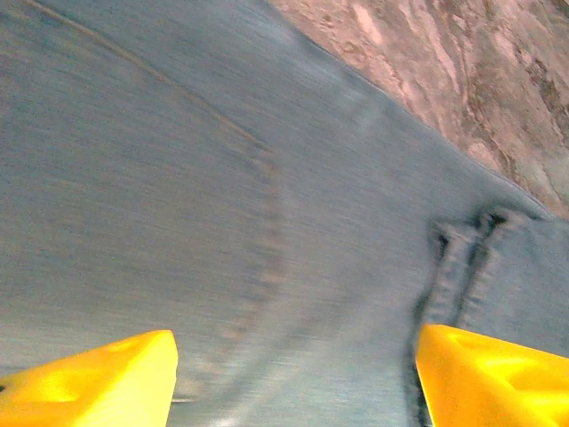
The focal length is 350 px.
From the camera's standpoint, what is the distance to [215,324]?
0.210m

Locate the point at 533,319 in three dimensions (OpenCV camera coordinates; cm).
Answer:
(22.5, 9.6, 31.1)

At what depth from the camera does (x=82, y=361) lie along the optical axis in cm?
7.3

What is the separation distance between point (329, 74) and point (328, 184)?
0.073m

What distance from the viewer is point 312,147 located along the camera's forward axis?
0.233m

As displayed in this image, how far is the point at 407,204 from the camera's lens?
27.1cm

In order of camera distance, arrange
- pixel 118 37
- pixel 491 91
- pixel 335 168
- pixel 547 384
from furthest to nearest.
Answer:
pixel 491 91, pixel 335 168, pixel 118 37, pixel 547 384

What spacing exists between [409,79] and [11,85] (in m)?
0.248

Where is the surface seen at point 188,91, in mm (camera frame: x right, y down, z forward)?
(-54, -68, 197)

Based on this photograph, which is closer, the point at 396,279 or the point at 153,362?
the point at 153,362

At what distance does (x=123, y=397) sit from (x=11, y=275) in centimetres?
14.1

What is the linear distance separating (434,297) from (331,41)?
20.6 cm

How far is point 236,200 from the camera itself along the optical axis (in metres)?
0.212

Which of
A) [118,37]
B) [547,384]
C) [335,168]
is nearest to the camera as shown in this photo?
[547,384]

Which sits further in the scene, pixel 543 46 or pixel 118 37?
pixel 543 46

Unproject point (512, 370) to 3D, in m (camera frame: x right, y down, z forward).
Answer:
(0.046, 0.031, 0.069)

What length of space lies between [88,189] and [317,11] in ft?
0.585

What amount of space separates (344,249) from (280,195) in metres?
0.062

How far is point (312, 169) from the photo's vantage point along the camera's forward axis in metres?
0.233

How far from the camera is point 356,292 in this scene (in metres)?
0.253

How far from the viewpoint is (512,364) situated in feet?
0.225

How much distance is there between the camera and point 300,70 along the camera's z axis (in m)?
0.226

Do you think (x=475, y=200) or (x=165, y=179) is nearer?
(x=165, y=179)
